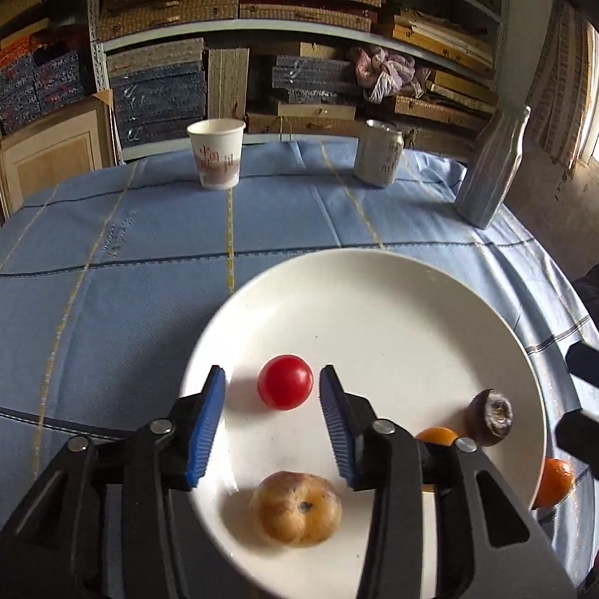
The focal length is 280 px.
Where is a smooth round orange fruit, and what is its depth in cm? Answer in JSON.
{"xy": [440, 435], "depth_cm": 12.6}
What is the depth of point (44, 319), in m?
0.21
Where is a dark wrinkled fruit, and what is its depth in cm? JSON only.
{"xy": [489, 414], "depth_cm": 13.5}
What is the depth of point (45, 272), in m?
0.24
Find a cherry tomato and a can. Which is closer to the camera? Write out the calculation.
Cherry tomato: pixel (284, 379), depth: about 14.9 cm
Can: pixel (381, 142), depth: about 31.7 cm
Compare the depths: 14.9 < 31.7
Closer to the camera: cherry tomato
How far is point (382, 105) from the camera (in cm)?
92.8
